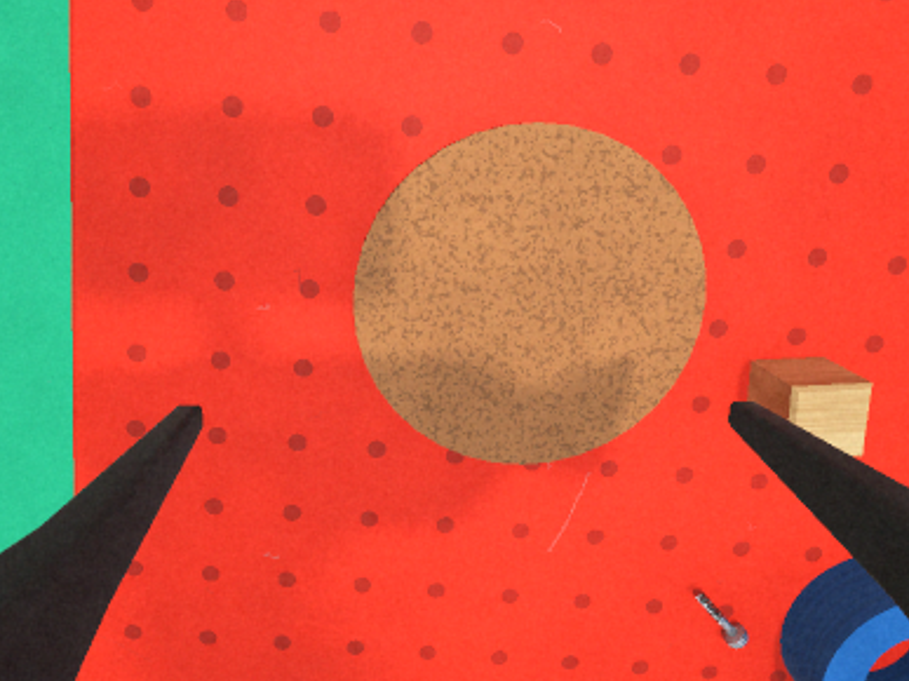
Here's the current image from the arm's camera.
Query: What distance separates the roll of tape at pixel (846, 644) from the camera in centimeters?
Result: 17.5 cm.
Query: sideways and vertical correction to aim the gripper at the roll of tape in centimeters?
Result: Right by 11.2 cm and down by 8.5 cm.
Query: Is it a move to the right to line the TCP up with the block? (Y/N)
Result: Y.
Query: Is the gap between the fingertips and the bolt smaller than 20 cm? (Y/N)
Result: Y.
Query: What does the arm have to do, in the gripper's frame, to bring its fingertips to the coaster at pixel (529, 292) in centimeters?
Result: Right by 2.1 cm, up by 1.3 cm and forward by 4.4 cm.
